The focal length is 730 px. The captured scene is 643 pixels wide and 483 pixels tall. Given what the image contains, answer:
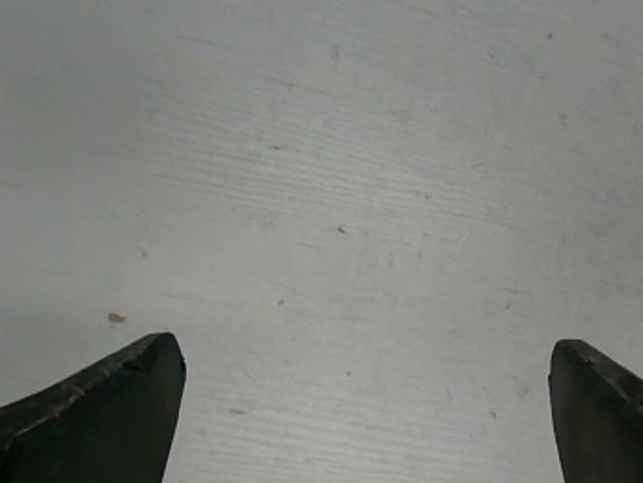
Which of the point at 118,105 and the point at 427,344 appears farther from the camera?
the point at 427,344

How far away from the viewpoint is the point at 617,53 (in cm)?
37.2

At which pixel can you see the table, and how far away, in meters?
(403, 41), 0.346 meters

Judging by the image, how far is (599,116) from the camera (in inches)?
14.59

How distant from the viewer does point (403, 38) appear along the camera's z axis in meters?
0.346

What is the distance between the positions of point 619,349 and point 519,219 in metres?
0.093

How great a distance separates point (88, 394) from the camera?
0.371ft

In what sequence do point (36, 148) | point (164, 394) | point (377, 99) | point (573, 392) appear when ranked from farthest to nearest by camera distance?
point (377, 99) → point (36, 148) → point (164, 394) → point (573, 392)

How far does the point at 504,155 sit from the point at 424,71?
0.188ft

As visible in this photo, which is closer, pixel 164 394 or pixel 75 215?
pixel 164 394

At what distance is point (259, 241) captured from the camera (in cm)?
33.3

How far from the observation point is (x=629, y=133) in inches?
14.76

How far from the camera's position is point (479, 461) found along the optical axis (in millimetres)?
360

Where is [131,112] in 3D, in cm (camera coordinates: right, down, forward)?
(-7.9, -5.4, 31.9)

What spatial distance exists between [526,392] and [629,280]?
8.3 cm

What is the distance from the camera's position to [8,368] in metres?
0.311

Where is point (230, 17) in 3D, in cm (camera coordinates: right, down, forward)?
(-3.9, -9.7, 32.8)

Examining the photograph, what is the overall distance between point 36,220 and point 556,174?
0.800 ft
